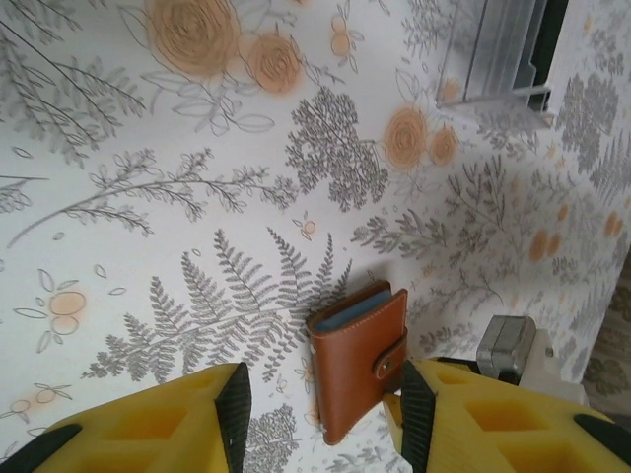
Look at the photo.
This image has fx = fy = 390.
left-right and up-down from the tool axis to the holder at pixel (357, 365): Right by 2.4cm, down by 11.8cm.
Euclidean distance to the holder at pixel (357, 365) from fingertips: 17.3cm.
